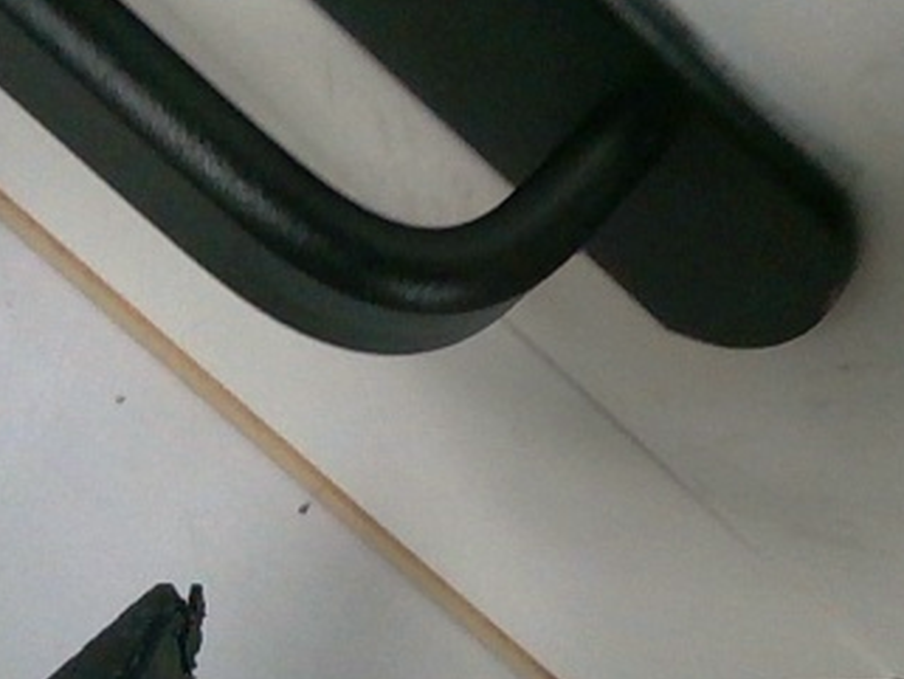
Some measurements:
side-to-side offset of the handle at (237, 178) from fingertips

Left by 2.6 centimeters.

